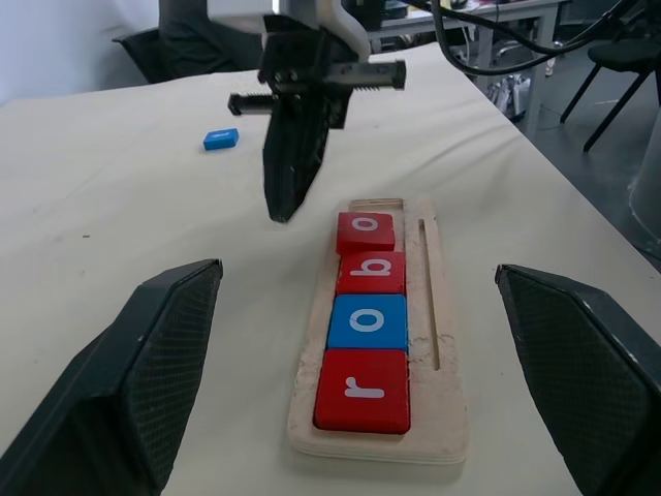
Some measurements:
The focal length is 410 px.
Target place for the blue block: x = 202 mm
How far off is the spot at (178,327) from whoever took this picture? No need to be exact. Don't use digits.
Answer:
Three inches.
Give me the direct distance from the wooden tray seen at (438,340) to the spot at (277,322). No need to be exact. Don't use digits.
Answer:
Three inches.
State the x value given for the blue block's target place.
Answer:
The x value given for the blue block's target place is 202 mm.
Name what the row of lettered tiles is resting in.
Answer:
A light wooden tray.
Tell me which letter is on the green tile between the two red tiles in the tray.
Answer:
The tile between the red ones isn't green but blue, and it shows the letter "o".
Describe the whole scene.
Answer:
A pale table holds a light wooden tray with a row of red and blue lettered tiles, and a small blue block lies farther back. A black gripper on another robot arm hovers beyond the tray, while two dark gripper fingers frame the view. Chair legs, cables and another table are visible in the background.
Quick check: how far is the spot at (178,327) from the spot at (390,481)? No need to be exact. Don't use digits.
Answer:
Three inches.
Work out how far the wooden tray seen at (438,340) is from the camera's viewpoint. No need to be exact. Don't use digits.
Answer:
Six inches.
